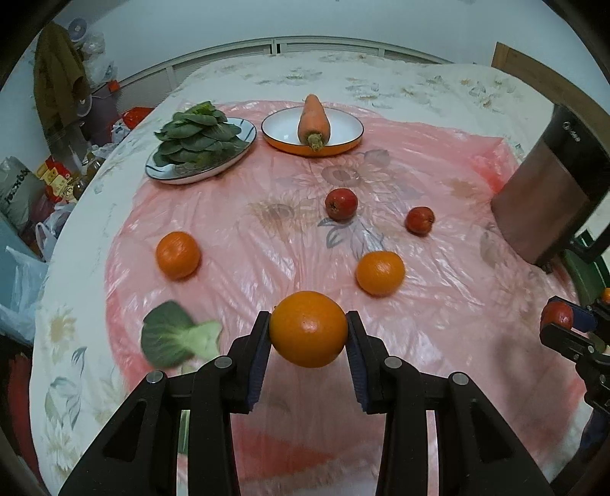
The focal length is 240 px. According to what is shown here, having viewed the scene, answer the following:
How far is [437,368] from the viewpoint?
6.35 inches

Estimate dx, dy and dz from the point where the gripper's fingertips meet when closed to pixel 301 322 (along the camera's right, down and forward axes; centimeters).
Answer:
(-0.2, -0.7, -3.2)

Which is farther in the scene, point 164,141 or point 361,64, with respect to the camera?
point 361,64

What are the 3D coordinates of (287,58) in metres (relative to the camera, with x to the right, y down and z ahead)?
(-0.084, -0.911, 0.783)

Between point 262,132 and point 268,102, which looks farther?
point 268,102

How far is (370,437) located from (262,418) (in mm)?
85

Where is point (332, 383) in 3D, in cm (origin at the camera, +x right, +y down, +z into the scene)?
(2.1, 9.7, 16.2)

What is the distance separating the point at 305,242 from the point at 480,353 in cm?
20.9

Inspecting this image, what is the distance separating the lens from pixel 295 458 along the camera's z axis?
0.13m

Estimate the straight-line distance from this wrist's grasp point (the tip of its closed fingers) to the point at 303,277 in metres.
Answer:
0.08

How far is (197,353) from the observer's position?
166 mm

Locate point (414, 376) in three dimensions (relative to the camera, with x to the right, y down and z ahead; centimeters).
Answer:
(3.8, 4.1, 6.7)

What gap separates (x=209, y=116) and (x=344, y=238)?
0.796ft

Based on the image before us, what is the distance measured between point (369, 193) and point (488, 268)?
17.7cm

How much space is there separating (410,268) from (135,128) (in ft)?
2.51

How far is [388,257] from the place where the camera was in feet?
0.64

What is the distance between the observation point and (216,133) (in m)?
0.27

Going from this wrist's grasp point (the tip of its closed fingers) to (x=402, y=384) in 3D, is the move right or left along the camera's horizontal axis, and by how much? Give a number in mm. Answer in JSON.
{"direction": "right", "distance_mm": 32}

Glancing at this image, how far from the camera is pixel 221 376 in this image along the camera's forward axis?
69 mm

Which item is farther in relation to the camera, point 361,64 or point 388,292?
point 361,64

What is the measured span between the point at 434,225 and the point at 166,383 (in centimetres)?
28.9

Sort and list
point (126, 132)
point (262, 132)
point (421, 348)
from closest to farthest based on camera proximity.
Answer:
point (421, 348)
point (262, 132)
point (126, 132)

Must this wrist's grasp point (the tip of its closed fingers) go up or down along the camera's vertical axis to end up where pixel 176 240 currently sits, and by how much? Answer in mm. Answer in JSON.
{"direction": "up", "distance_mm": 51}

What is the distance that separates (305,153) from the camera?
12.27 inches

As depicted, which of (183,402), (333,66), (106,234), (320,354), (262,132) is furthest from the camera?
(333,66)

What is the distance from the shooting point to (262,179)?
28.3 cm

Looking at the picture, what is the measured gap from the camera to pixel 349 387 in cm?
16.1
